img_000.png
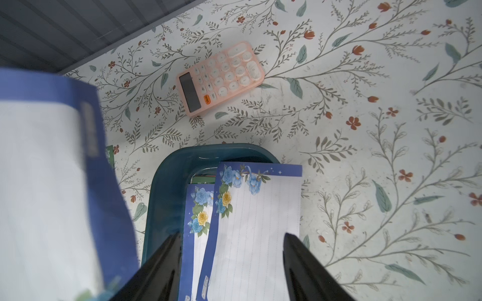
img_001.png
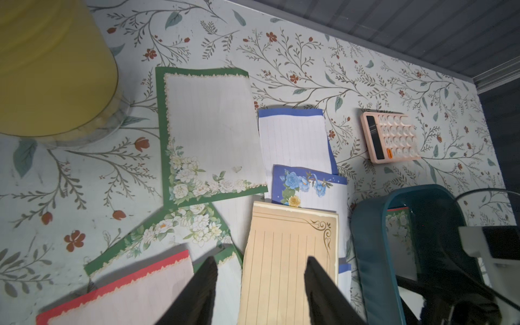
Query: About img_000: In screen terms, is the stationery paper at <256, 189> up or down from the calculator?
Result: down
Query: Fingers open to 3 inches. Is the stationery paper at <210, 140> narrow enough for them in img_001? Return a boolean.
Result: False
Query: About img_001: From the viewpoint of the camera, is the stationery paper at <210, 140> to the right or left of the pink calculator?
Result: left
